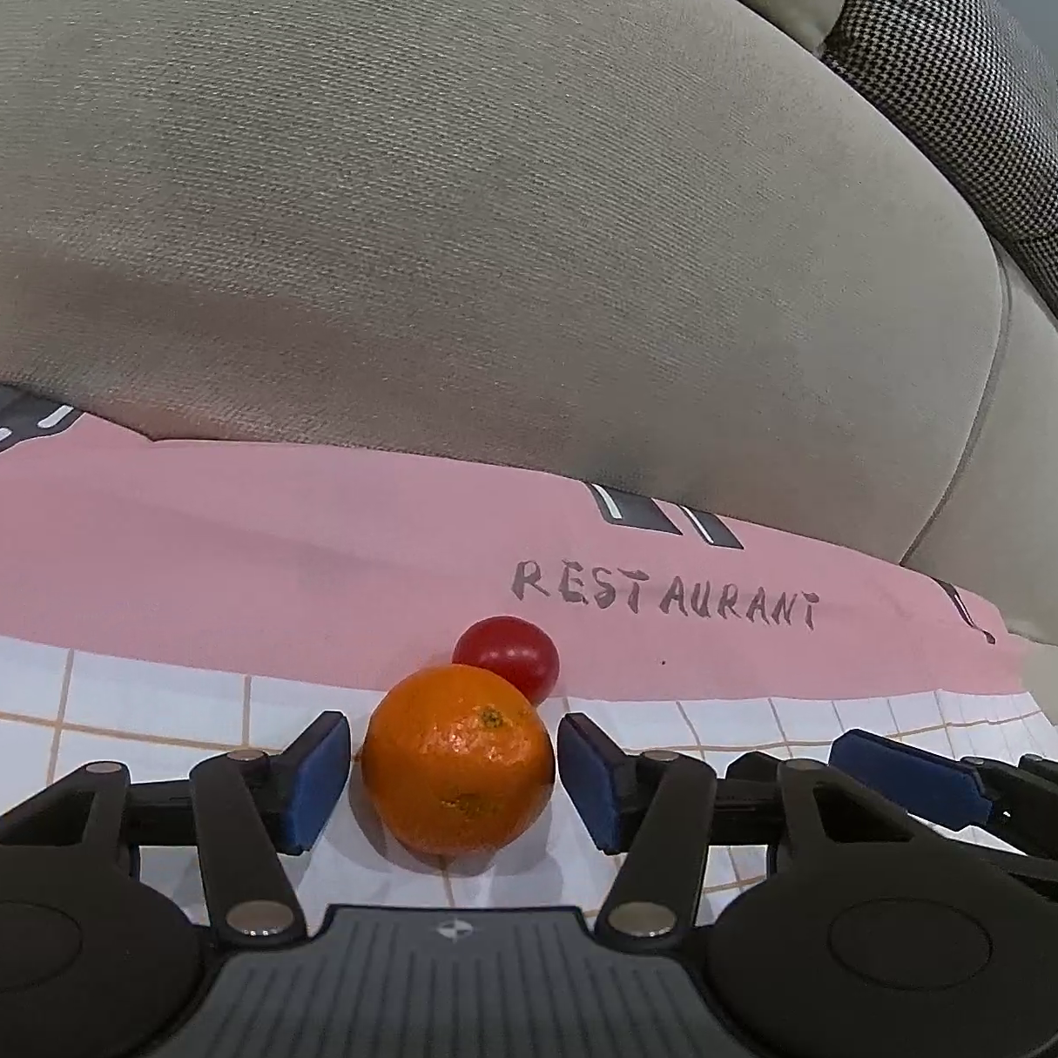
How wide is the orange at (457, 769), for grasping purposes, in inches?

1.7in.

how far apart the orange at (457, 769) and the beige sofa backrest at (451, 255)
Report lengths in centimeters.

18.8cm.

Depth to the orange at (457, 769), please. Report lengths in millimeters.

133mm.

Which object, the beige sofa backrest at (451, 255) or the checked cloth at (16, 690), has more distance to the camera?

The beige sofa backrest.

